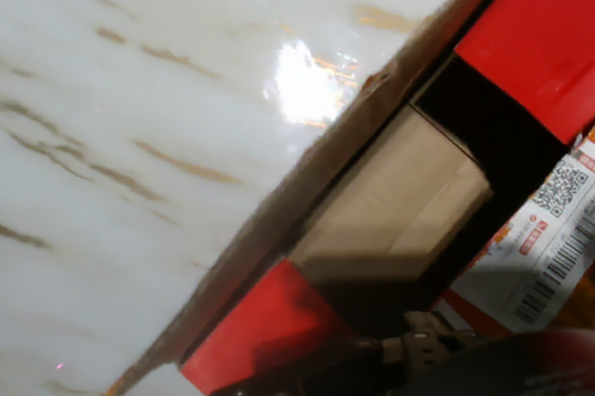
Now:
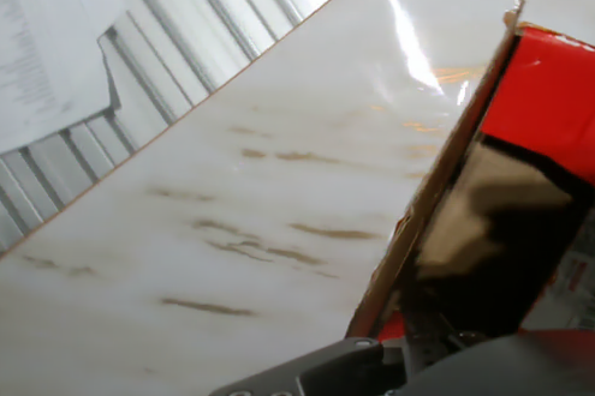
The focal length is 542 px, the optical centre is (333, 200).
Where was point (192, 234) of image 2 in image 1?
out of view
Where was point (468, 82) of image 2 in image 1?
[398, 32]
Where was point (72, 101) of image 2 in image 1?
out of view
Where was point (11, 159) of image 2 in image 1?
out of view
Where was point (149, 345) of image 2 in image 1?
out of view
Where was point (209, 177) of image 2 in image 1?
[39, 47]
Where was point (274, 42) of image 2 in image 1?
out of view
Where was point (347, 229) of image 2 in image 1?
[207, 166]
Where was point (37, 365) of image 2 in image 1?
out of view
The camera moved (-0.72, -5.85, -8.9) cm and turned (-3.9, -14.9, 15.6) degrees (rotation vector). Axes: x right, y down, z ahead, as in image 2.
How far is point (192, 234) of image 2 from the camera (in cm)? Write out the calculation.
In image 1: out of view, so can't triangulate
Depth by eye ≈ 46.7 cm
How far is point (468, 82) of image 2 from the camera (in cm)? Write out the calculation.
In image 1: (398, 32)
Lens distortion: small
Corrected for the turn = (398, 32) rotated by (3.9, 14.9, -15.6) degrees = (492, -53)
Shift in y = -53 - 82 = -135 px
Pixels from centre = -53 - 200 = -253 px
Depth = (focal length * move down - pixels from centre * move ahead) / shift = (542 * (-5.85) - (-253) * (-8.9)) / (-135) = (-3170.7 - 2251.7) / (-135) = -5422.4 / (-135) = 40.2 cm
